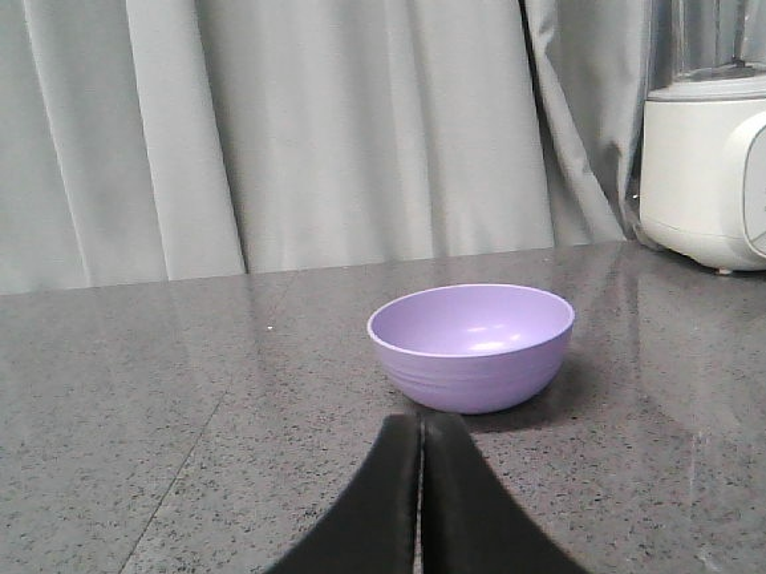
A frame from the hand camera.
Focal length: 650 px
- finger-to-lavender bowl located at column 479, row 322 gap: 37.2 cm
